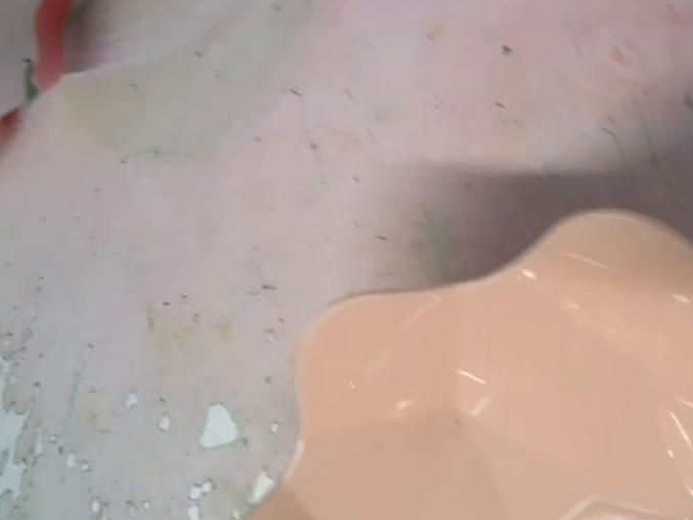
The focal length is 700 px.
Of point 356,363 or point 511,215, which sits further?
point 511,215

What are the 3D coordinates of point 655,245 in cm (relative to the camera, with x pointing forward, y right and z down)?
(16.4, 7.8, -0.3)

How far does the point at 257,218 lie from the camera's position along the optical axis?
33.3 cm

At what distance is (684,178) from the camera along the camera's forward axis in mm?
219

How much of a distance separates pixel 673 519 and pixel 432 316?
101 millimetres

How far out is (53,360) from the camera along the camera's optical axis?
1.339 feet

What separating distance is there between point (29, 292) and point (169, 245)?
9.9 cm

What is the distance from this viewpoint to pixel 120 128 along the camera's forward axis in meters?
0.388

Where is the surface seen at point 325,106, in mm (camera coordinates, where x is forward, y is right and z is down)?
(313, -6, -62)

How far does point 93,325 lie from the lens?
1.288ft

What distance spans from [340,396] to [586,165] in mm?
113

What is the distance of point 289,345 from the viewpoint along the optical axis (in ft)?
1.048

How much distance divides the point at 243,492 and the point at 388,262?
0.383 ft

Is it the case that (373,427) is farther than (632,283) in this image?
Yes

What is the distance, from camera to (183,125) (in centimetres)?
36.2

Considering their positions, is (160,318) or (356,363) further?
(160,318)

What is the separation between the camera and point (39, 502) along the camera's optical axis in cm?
40.9

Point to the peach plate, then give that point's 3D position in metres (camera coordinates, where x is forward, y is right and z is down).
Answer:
(607, 383), at (0.209, 0.082, 0.037)
